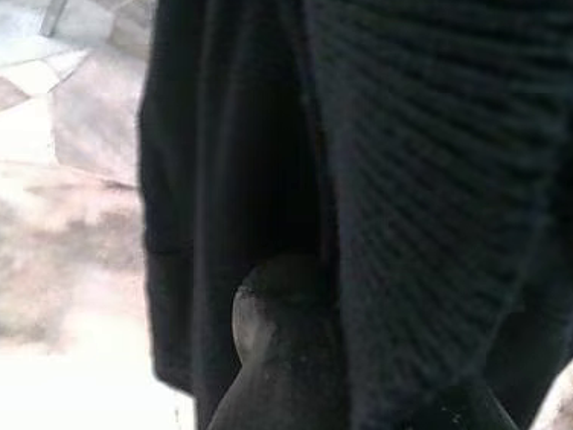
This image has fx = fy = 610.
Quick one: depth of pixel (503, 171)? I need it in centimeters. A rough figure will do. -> I'd say 7 centimetres.
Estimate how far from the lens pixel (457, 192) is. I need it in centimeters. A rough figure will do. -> About 7 centimetres.
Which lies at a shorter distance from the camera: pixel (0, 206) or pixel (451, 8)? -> Pixel (451, 8) is closer.
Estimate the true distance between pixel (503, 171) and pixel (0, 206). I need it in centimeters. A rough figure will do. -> About 96 centimetres.
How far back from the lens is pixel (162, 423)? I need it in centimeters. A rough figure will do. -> Approximately 73 centimetres.
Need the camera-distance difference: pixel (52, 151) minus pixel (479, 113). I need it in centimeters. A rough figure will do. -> Pixel (52, 151) sits 93 centimetres further back.
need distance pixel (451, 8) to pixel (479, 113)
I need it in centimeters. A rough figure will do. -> Around 1 centimetre, point to point.
